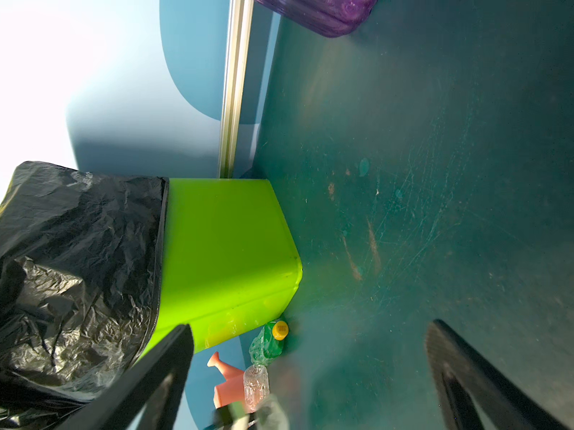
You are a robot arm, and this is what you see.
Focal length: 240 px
Question: Quick one: the spot at pixel (453,377) nearer the lens than the spot at pixel (291,250)?
Answer: Yep

Question: distance camera the spot at pixel (248,262)
In cm, please. A rough figure will do. Spell it out.
Answer: Thirty-nine centimetres

Question: dist the spot at pixel (85,268) to the spot at pixel (248,262)? In cm, please. A rough figure will do. Spell it out.
Answer: Nineteen centimetres

